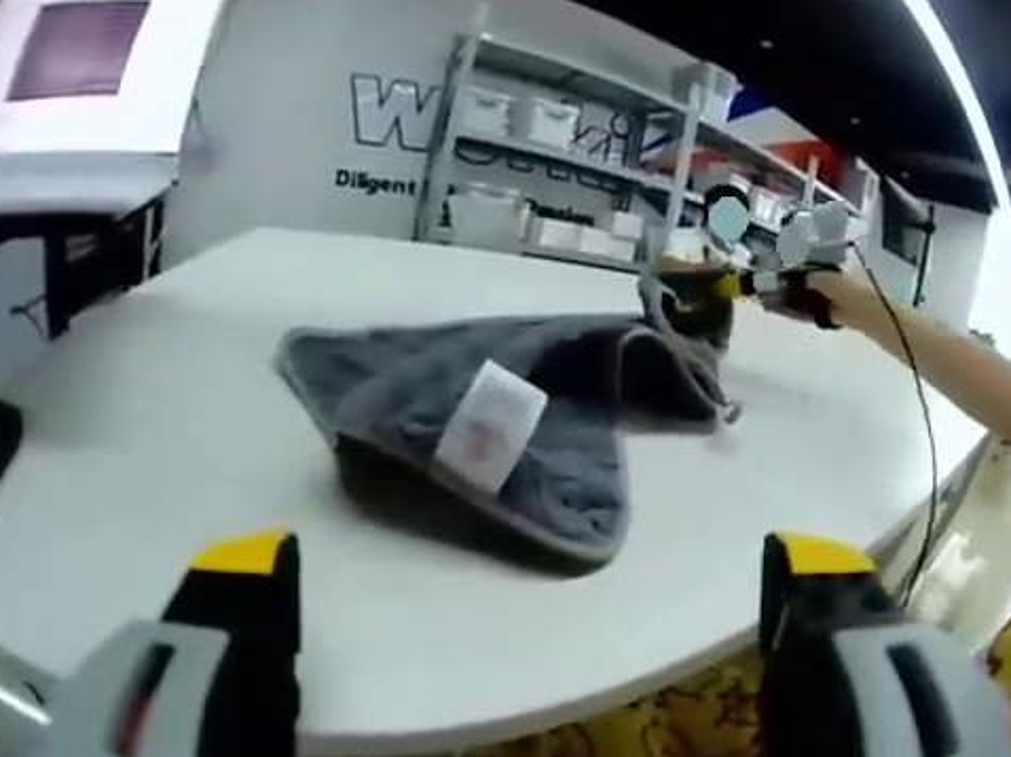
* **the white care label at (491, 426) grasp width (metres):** 0.03
